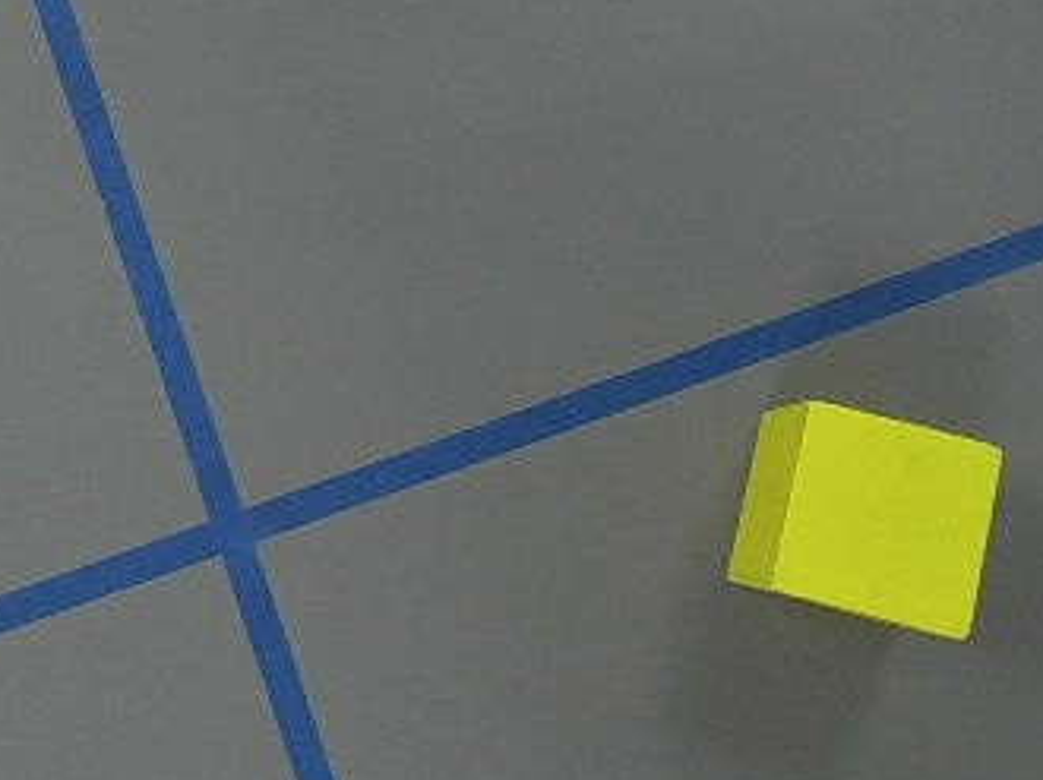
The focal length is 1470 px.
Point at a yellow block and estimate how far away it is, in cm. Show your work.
Pixel: (870, 510)
Edge pixels: (752, 485), (985, 544)
Span in the image = sqrt((985 - 752)^2 + (544 - 485)^2) = 240 px
Physical span ≈ 5.9 cm
Distance from the camera = focal length * physical span / span in the image = 1470 * 5.9 / 240 = 36.1 cm
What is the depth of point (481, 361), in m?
0.42
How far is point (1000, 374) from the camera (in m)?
0.42
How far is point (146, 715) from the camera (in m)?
0.41
